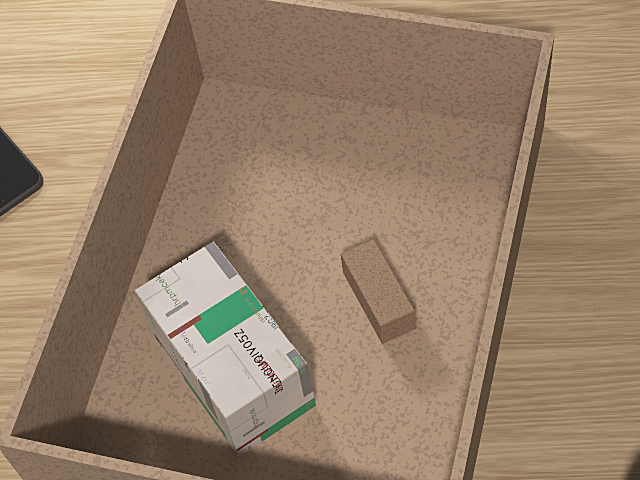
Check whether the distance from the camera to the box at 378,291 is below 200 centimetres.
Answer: Yes
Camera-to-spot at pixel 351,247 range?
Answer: 106.5 centimetres
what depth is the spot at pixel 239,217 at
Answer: 108.7 centimetres
